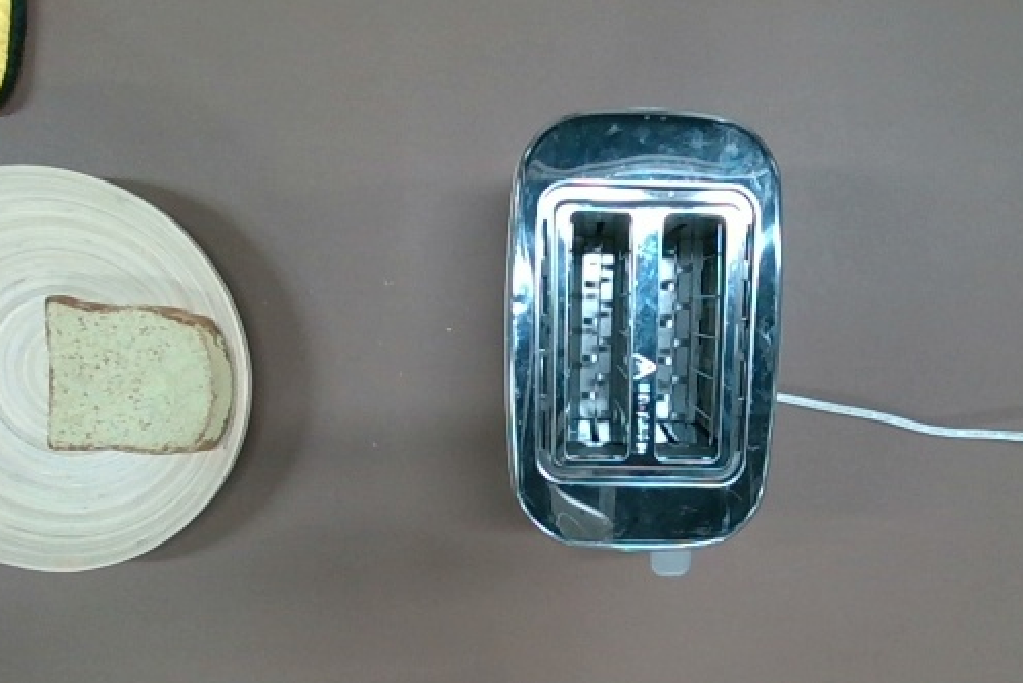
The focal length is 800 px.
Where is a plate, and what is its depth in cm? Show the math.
Position in the image: (25, 232)
Endpoints: (93, 179), (93, 567)
Span in the image = 567 - 179 = 388 px
Actual span ≈ 29.2 cm
Depth = focal length * actual span / span in the image = 800 * 29.2 / 388 = 60.2 cm
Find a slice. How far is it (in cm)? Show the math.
Position in the image: (138, 372)
Endpoints: (139, 306), (139, 452)
Span in the image = 452 - 306 = 146 px
Actual span ≈ 11.2 cm
Depth = focal length * actual span / span in the image = 800 * 11.2 / 146 = 61.4 cm
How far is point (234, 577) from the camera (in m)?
0.649
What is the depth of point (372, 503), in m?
0.642
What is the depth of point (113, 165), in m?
0.606
